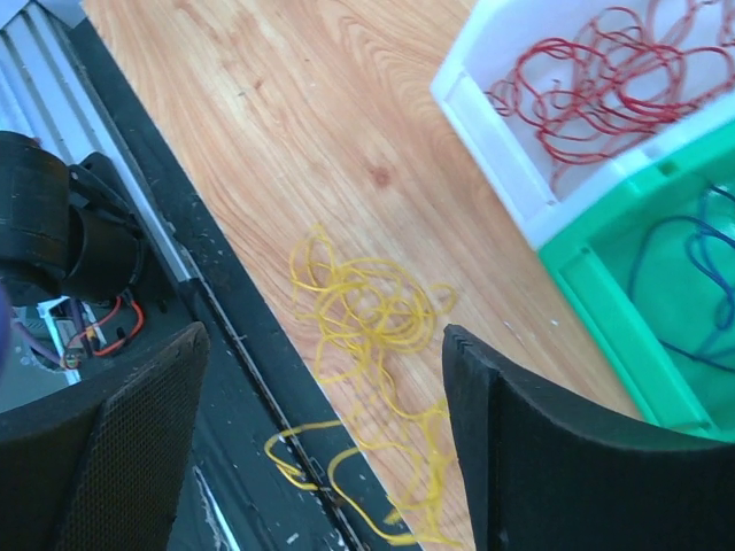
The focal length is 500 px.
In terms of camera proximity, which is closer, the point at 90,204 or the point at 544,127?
the point at 544,127

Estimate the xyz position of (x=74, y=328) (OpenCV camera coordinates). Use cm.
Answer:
(-23.4, 4.3, 38.1)

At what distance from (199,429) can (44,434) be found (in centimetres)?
28.8

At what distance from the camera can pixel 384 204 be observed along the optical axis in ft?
1.087

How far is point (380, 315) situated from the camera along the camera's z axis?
31.8 cm

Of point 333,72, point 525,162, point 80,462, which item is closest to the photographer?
point 80,462

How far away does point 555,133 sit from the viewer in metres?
0.302

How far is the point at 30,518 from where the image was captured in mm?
63

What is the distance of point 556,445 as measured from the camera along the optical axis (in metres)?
0.072

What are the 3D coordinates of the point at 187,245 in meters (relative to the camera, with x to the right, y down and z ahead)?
(-0.141, -0.024, 0.381)

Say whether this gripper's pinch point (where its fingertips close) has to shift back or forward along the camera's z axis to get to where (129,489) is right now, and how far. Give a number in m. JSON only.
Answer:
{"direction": "back", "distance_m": 0.056}

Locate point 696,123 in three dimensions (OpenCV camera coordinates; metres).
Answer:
(0.140, -0.065, 0.214)

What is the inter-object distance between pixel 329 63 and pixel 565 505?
13.99 inches

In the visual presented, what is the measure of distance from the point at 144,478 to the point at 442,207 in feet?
0.836

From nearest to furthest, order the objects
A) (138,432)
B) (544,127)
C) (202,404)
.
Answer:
1. (138,432)
2. (544,127)
3. (202,404)

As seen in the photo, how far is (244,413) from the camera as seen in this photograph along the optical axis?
1.082ft

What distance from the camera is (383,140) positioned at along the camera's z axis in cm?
34.0

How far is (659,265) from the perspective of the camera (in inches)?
10.85

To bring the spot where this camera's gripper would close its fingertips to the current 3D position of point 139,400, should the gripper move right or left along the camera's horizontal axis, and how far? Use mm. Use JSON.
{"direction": "left", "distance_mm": 33}

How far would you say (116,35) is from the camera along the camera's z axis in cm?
43.2

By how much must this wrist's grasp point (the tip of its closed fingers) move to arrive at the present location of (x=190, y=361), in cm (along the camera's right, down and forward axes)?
(-3.4, 0.4, -2.1)

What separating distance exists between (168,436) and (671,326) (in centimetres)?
26.1

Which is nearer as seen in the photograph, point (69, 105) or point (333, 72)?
point (333, 72)

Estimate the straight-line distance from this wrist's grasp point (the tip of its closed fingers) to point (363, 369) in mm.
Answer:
170

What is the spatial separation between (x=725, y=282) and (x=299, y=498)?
0.272 metres

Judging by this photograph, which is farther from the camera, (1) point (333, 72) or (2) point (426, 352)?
(1) point (333, 72)

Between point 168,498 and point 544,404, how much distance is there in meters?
0.087
